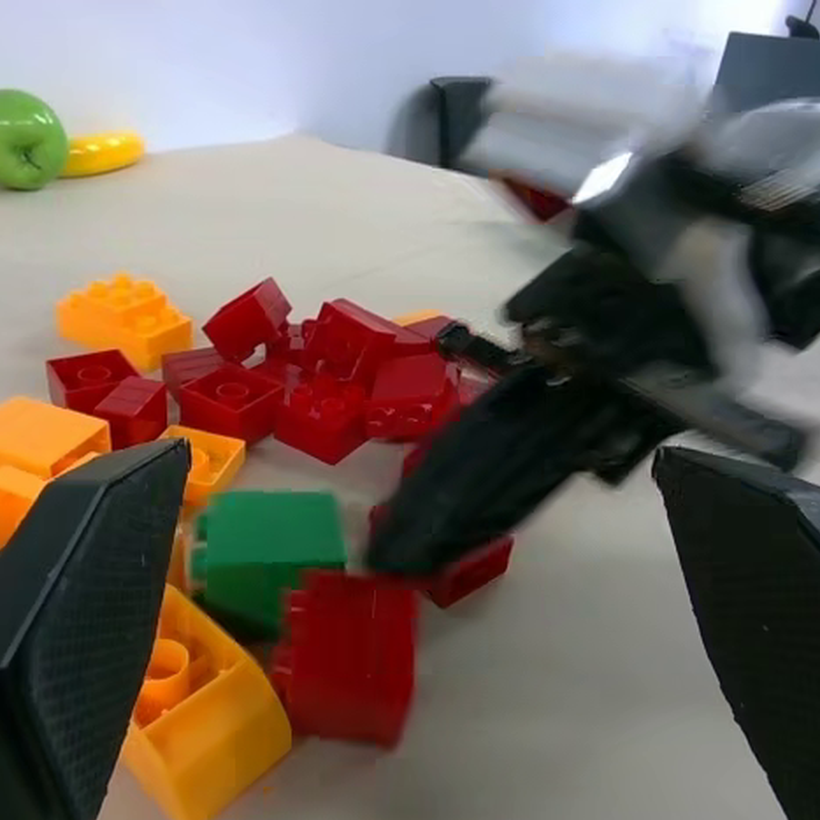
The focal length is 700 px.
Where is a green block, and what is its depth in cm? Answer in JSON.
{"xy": [260, 546], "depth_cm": 19.1}
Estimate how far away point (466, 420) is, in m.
0.18
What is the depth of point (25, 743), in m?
0.06
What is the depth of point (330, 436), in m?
0.28
